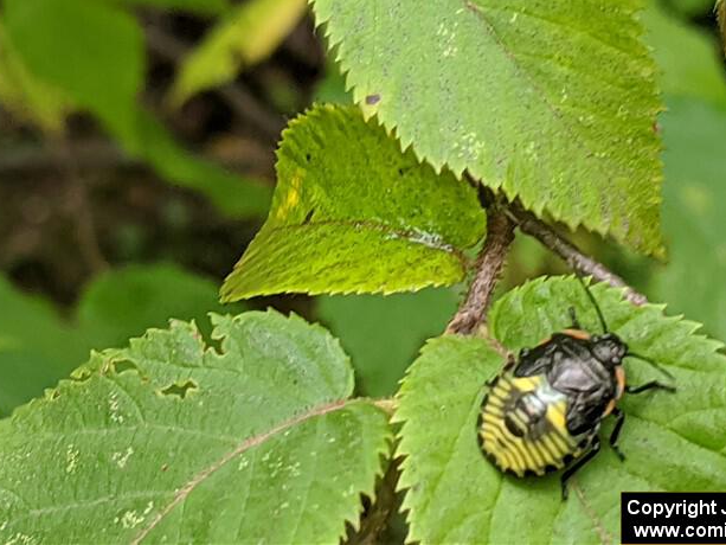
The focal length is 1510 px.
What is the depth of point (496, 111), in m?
0.092
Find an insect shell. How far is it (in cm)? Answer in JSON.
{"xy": [558, 403], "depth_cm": 9.5}
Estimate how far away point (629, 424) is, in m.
0.092
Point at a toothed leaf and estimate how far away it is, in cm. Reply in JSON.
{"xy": [496, 34], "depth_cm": 9.3}
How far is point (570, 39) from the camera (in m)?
0.094
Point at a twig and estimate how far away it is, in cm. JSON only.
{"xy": [629, 294], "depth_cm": 9.5}
